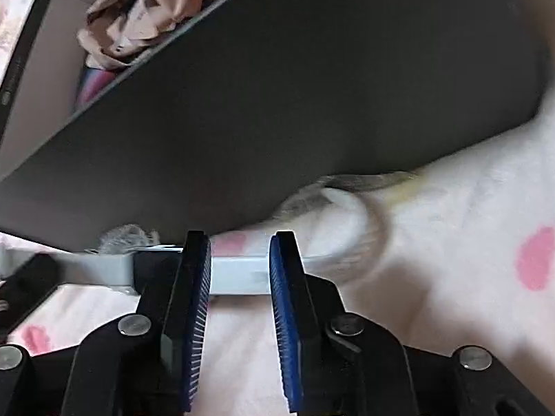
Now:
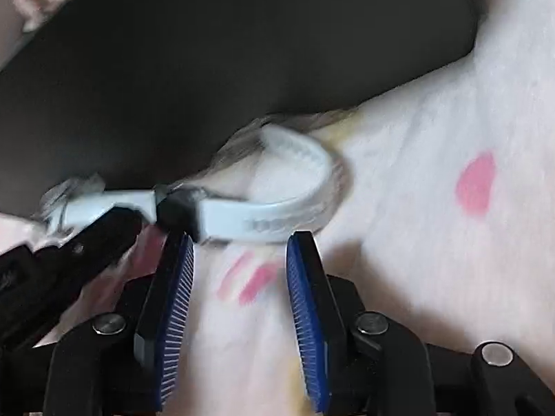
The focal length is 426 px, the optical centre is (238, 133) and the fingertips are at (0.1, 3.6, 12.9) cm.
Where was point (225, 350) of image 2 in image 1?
[269, 403]
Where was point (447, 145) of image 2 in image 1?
[511, 216]
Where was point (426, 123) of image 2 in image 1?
[491, 191]
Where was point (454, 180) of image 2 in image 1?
[515, 252]
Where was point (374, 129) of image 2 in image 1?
[439, 192]
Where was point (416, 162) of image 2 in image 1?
[480, 230]
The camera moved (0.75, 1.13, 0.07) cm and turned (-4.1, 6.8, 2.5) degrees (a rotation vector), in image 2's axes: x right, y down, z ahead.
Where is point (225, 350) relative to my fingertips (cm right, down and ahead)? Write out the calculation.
In image 1: (269, 403)
Lens distortion: too large to triangulate
Depth ~ 14.6 cm
Right of the camera ~ -0.5 cm
Down from the camera ~ 8.2 cm
From the fingertips = (right, down, depth) - fingertips = (-0.5, 8.2, 14.6) - (0.1, 3.6, 12.9) = (-0.6, 4.6, 1.7) cm
Between the fingers? no
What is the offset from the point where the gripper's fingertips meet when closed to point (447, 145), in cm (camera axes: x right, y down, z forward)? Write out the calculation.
In image 1: (511, 216)
Lens distortion: too large to triangulate
Depth ~ 12.0 cm
Right of the camera ~ 6.4 cm
Down from the camera ~ 0.4 cm
From the fingertips = (right, down, depth) - fingertips = (6.4, 0.4, 12.0) - (0.1, 3.6, 12.9) = (6.3, -3.2, -0.9) cm
Between the fingers? no
